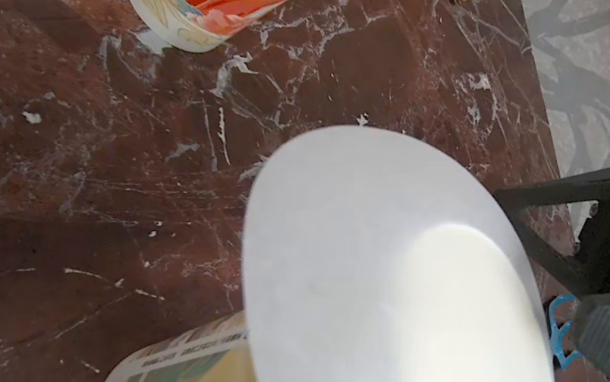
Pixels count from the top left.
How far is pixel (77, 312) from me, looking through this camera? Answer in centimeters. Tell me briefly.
Pixel (77, 312) appears at a camera distance of 23.5 cm.

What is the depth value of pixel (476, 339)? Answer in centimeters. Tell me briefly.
Pixel (476, 339) is at a depth of 11.7 cm.

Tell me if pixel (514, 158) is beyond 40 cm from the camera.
Yes.

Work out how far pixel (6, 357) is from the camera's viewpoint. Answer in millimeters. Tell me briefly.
The distance between the lens and pixel (6, 357) is 215 mm.

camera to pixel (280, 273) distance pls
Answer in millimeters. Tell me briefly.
In this image, the depth of pixel (280, 273) is roughly 84 mm.

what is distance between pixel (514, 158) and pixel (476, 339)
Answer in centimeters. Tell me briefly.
The real-world distance between pixel (514, 158) and pixel (476, 339) is approximately 50.3 cm.

